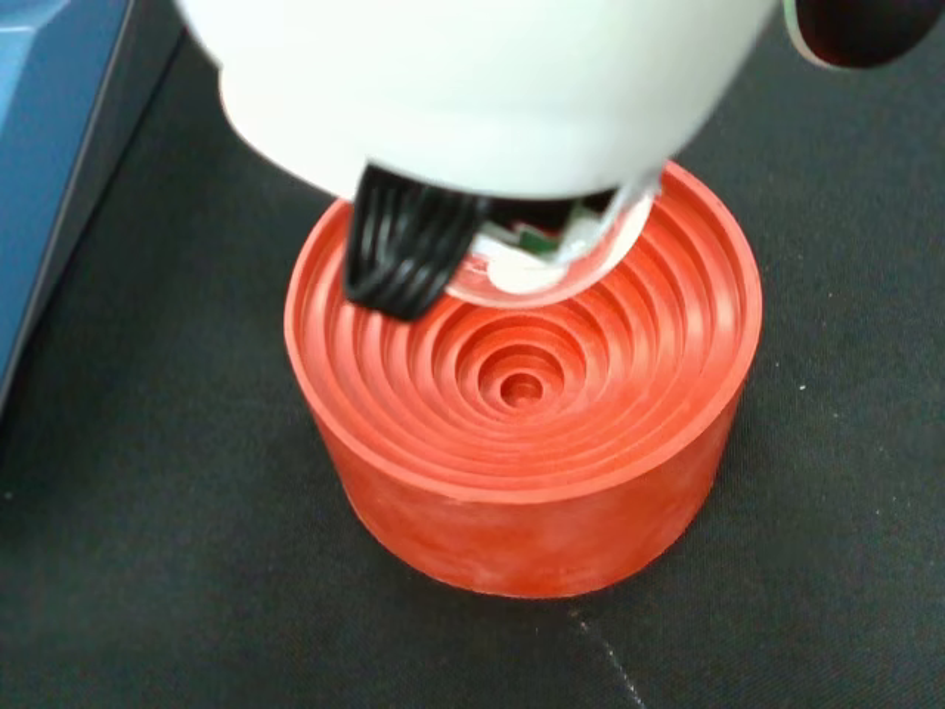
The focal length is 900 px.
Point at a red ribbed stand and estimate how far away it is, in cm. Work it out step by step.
Pixel: (526, 454)
Endpoints: (315, 414), (749, 366)
Span in the image = √((749 − 315)² + (414 − 366)²) = 437 px
Actual span ≈ 8.0 cm
Distance from the camera = focal length × actual span / span in the image = 900 × 8.0 / 437 = 16.5 cm
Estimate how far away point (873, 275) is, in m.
0.234
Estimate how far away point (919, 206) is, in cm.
24.5
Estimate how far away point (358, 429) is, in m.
0.170
